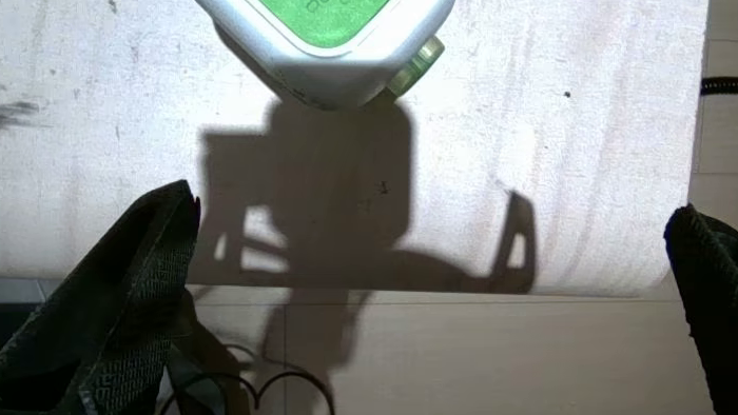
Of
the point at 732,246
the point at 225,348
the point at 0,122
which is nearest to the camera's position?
the point at 732,246

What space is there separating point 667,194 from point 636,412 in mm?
1036

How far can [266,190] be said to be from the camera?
0.814ft

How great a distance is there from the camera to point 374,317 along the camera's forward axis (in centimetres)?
110.8

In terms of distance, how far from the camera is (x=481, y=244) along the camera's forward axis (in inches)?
10.20

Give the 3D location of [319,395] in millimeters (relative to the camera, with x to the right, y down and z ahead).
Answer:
(-84, 311, 1117)

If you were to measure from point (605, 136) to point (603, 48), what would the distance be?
1.25 inches

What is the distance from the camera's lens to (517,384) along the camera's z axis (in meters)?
1.143

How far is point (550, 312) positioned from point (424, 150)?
94.9 cm

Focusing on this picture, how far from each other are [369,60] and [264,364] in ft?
3.300

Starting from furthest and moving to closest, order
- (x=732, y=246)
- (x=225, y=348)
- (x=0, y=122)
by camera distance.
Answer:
(x=225, y=348)
(x=0, y=122)
(x=732, y=246)

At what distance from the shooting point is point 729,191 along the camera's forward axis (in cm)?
112.5

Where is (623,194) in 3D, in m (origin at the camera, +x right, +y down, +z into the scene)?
(0.096, -0.005, 0.260)

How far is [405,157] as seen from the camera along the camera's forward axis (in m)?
0.251

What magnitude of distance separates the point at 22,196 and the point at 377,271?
0.422 ft

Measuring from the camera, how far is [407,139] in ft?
0.821

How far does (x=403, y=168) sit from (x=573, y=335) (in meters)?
0.979

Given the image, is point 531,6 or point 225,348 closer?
point 531,6

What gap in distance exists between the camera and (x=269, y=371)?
1.107 metres

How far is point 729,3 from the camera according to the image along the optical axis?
109.5cm

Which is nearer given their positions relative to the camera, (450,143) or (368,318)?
(450,143)

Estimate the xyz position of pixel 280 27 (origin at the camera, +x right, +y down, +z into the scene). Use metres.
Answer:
(-0.020, -0.040, 0.157)
